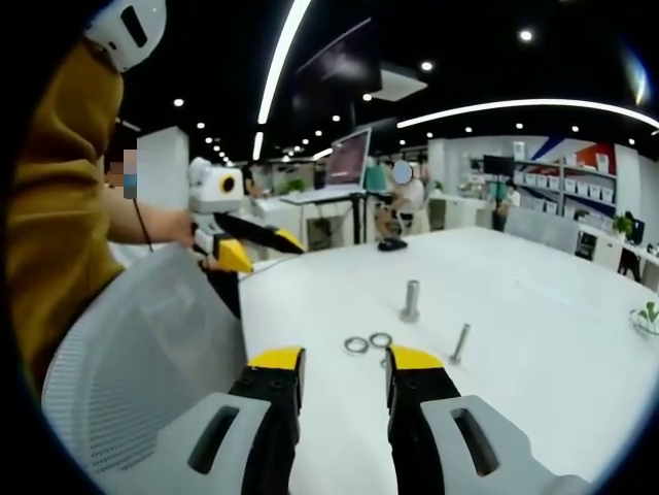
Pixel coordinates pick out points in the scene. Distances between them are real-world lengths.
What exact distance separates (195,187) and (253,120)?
4.82 metres

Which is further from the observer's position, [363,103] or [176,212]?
[363,103]

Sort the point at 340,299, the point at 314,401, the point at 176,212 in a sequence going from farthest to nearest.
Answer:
the point at 340,299 > the point at 176,212 > the point at 314,401

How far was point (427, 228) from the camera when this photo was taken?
88.66 inches

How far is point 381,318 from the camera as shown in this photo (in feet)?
1.11

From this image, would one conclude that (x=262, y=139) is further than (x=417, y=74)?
Yes

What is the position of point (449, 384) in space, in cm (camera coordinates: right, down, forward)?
(4.1, 4.9, 6.2)

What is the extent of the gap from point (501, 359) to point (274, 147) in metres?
5.38

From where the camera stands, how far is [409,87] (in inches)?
95.29

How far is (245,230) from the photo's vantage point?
295 millimetres

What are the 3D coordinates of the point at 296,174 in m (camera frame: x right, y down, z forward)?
(-0.911, -1.682, 4.500)

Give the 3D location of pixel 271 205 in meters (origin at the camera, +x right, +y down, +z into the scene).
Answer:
(-0.747, -0.519, 2.340)

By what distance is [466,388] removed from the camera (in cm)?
18.2

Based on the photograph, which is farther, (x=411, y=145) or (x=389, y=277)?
(x=411, y=145)

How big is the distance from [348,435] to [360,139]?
0.88 meters

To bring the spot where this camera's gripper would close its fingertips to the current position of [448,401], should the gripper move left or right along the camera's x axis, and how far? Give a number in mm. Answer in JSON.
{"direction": "right", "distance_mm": 32}

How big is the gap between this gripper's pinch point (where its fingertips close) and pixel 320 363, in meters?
0.15

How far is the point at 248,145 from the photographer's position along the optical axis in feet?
14.70

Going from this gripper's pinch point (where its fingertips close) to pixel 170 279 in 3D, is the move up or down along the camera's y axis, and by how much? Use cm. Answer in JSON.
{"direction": "up", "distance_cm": 2.5}

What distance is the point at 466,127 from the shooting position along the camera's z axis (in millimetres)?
3723

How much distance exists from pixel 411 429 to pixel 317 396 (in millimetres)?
187

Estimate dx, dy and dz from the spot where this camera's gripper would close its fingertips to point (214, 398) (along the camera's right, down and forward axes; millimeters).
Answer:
(-50, -7, -68)

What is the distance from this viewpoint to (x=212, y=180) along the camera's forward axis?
244 millimetres

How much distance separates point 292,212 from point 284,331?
1.79 m

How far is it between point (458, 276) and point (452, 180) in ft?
16.28

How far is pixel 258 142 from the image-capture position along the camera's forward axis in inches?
177.00

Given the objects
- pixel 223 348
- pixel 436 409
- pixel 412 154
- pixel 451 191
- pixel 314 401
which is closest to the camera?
pixel 436 409
